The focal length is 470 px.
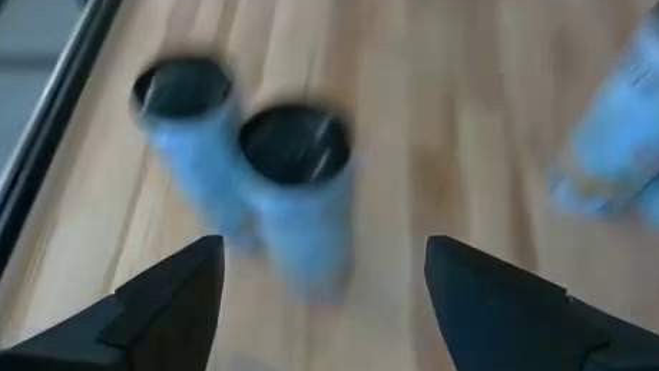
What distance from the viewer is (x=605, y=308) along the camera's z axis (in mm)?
322

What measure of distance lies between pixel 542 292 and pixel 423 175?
12.00 inches

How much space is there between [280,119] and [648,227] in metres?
0.286

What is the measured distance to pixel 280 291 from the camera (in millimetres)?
337

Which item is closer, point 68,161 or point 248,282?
point 248,282

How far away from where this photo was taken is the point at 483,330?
83mm

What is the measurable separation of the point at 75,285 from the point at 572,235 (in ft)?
1.222

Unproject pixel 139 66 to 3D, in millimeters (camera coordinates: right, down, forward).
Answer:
(-196, -123, 461)

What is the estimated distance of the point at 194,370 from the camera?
8.1 cm

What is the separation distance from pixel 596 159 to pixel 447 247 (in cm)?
25.2

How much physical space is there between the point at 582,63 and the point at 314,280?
1.027 feet

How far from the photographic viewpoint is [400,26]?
46.8cm

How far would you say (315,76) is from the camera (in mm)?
441

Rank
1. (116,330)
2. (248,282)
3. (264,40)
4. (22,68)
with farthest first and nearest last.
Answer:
1. (22,68)
2. (264,40)
3. (248,282)
4. (116,330)

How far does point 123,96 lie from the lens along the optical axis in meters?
0.441

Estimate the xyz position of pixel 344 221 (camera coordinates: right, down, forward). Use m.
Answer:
(0.007, 0.019, 0.253)

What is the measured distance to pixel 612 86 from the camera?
27.5 cm

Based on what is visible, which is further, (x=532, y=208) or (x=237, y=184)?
(x=532, y=208)

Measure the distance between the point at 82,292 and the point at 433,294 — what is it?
0.323 metres

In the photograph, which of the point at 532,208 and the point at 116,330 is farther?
the point at 532,208

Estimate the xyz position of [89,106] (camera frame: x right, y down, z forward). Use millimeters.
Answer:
(-237, -78, 436)

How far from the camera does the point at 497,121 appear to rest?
1.322ft

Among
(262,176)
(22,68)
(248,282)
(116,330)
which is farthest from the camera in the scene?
(22,68)
